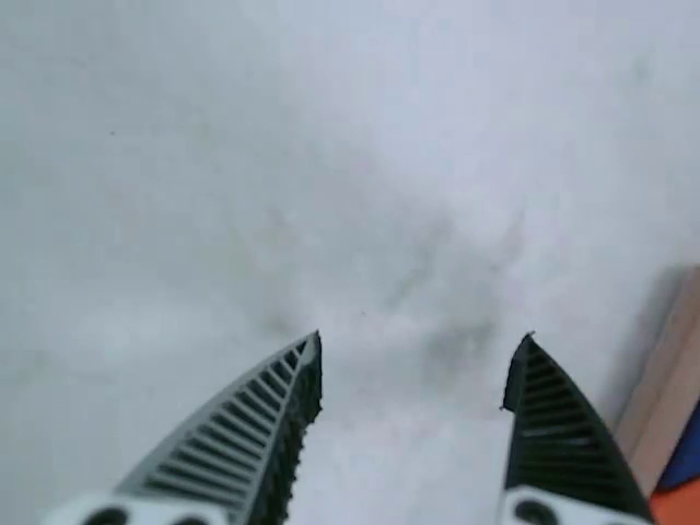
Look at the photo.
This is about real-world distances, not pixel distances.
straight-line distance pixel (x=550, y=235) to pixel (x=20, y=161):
12.4 centimeters
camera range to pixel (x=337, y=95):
10.5 centimeters
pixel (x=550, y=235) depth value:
11.5 centimeters
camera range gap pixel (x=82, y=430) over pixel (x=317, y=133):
2.5 centimeters
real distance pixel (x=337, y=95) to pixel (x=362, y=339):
5.8 centimeters
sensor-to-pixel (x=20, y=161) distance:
11.6 centimeters
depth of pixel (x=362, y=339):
12.3 centimeters
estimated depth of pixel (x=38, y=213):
12.0 centimeters
